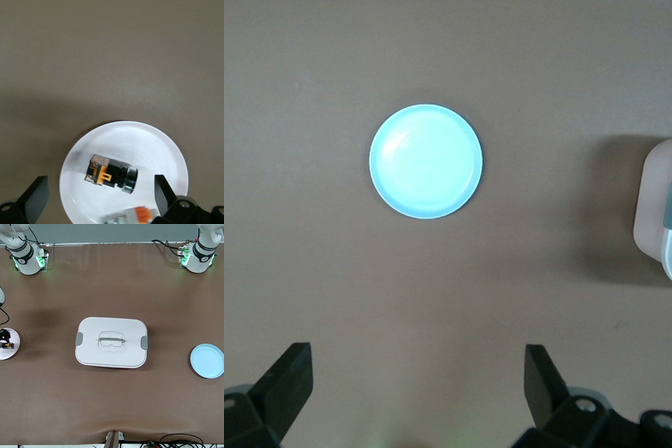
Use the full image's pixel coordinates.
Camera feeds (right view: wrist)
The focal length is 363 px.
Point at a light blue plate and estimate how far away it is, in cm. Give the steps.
Pixel: (426, 161)
Edges: (368, 161), (483, 161)
Size in pixels = 483 - 368 = 115 px
Actual size: about 18.7 cm
Distance from the camera = focal length * actual size / size in pixels = 363 * 18.7 / 115 = 59.0 cm
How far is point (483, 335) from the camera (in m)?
0.662
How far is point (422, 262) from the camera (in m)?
0.640
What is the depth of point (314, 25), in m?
0.576
